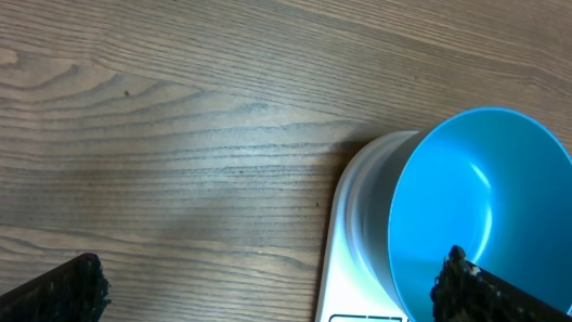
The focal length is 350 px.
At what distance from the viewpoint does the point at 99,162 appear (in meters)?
0.256

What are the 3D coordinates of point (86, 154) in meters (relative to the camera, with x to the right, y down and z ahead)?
(-0.146, -0.005, 0.253)

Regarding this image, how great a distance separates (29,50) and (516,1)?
1.551 feet

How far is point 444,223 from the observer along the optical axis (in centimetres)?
29.5

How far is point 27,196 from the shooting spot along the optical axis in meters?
0.241

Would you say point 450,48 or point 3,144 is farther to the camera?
point 450,48

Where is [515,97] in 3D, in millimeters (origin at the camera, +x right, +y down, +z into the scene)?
(247, -69, 380)

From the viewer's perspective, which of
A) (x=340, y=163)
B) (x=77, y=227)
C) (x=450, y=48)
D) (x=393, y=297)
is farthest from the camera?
(x=450, y=48)

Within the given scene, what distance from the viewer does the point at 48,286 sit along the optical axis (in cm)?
7.4

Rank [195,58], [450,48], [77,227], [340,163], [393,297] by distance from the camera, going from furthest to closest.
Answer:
[450,48]
[340,163]
[195,58]
[77,227]
[393,297]

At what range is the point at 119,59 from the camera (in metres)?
0.262

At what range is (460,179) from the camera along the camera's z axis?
297mm

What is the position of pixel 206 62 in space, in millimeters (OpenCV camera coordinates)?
(-65, -80, 282)

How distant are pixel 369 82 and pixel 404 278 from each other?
172mm

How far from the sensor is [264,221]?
0.957 feet

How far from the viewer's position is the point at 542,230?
0.278 m

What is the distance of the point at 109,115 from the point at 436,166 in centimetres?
26.0

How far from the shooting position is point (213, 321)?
27.7 cm

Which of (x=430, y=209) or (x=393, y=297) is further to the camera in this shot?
(x=430, y=209)

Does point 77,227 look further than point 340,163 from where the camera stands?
No

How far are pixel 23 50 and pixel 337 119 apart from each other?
0.815ft

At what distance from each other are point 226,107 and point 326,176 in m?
0.104

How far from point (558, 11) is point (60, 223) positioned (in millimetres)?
548
